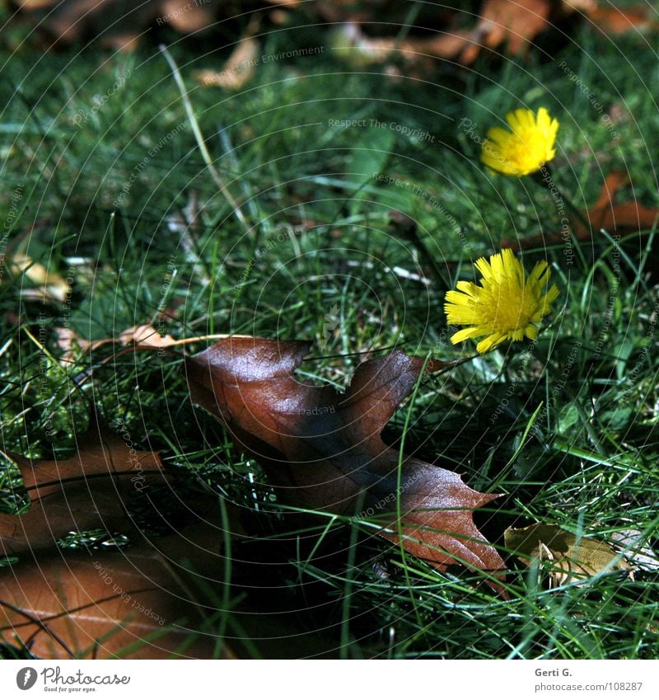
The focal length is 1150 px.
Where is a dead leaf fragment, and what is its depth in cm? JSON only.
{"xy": [341, 443], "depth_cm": 31.6}
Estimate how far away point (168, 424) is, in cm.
35.1
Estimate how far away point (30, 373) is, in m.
0.367
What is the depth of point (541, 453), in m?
0.329
